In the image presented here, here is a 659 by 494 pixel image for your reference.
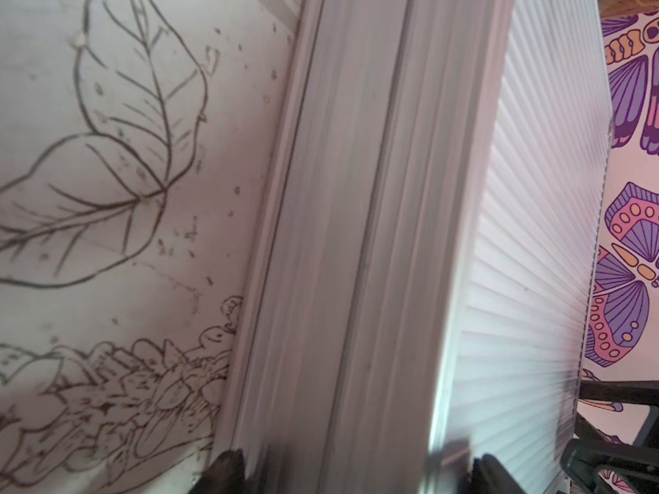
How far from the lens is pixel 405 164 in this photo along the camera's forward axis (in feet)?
0.268

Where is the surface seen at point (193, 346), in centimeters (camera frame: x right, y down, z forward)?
(-3.5, 2.4, 10.4)

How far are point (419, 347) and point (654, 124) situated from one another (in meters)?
0.566

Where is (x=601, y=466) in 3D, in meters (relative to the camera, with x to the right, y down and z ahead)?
(0.126, 0.095, 0.170)

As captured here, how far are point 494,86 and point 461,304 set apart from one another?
4.3 centimetres

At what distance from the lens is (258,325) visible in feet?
0.331

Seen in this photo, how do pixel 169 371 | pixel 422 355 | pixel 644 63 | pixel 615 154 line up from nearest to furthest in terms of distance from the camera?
pixel 422 355 → pixel 169 371 → pixel 644 63 → pixel 615 154

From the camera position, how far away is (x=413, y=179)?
0.264 ft

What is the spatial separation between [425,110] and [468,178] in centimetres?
1.7

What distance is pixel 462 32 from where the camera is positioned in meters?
0.080

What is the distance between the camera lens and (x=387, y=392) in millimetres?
76

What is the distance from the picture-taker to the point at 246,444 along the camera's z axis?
95mm

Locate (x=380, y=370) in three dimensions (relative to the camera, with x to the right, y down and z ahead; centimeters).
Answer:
(1.0, 2.3, 7.7)

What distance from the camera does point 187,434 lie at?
0.104m

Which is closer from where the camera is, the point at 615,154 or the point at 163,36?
the point at 163,36

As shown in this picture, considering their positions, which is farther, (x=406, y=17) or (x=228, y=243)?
(x=228, y=243)

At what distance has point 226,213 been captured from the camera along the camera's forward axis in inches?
4.23

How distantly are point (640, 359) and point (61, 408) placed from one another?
68.0 cm

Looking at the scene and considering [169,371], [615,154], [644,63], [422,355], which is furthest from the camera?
[615,154]

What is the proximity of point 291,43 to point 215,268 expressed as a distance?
6.6cm

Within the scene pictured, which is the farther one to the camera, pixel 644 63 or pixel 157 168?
pixel 644 63

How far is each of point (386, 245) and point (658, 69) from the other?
1.850 feet

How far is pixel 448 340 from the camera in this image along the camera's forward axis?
74 mm
